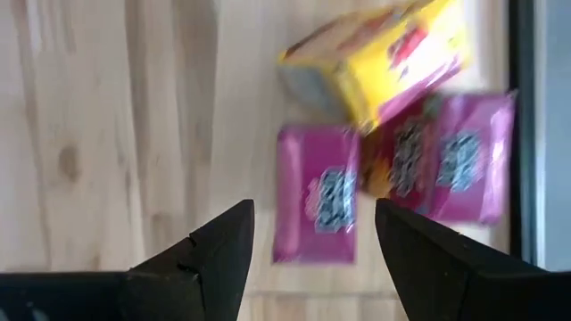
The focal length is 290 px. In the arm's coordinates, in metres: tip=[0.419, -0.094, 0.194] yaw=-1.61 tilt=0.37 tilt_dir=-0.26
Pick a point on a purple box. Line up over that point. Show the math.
Purple box: pixel (314, 193)
Spot straight below the gripper: (308, 200)
Gap right in the picture ~ 0.003 m
Gap up in the picture ~ 0.003 m
Picture right, in the arm's axes = (cos(yaw), sin(yaw)) = (cos(-1.61), sin(-1.61)) = (-0.039, -0.999)
Picture up, in the arm's axes = (-sin(yaw), cos(yaw)) = (0.999, -0.039)
Move = gap right * picture right + gap up * picture up = 0.003 * (-0.039, -0.999) + 0.003 * (0.999, -0.039) = (0.003, -0.003) m
Target = tip + move = (0.419, -0.094) + (0.003, -0.003) = (0.422, -0.097) m
Length of the move = sqrt(0.003**2 + (-0.003)**2) = 0.004 m
Lined up to begin with (within 0.02 m)? 0.004 < 0.02, so yes
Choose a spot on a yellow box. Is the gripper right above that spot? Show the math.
Yellow box: pixel (379, 58)
Spot straight below the gripper: (308, 200)
Gap right in the picture ~ 0.032 m
Gap up in the picture ~ 0.067 m
Picture right, in the arm's axes = (cos(yaw), sin(yaw)) = (cos(-1.61), sin(-1.61)) = (-0.039, -0.999)
Picture up, in the arm's axes = (-sin(yaw), cos(yaw)) = (0.999, -0.039)
Move = gap right * picture right + gap up * picture up = 0.032 * (-0.039, -0.999) + 0.067 * (0.999, -0.039) = (0.066, -0.035) m
Target = tip + move = (0.419, -0.094) + (0.066, -0.035) = (0.485, -0.129) m
Length of the move = sqrt(0.066**2 + (-0.035)**2) = 0.075 m
Lined up (within 0.02 m)? 0.075 >= 0.02, so no
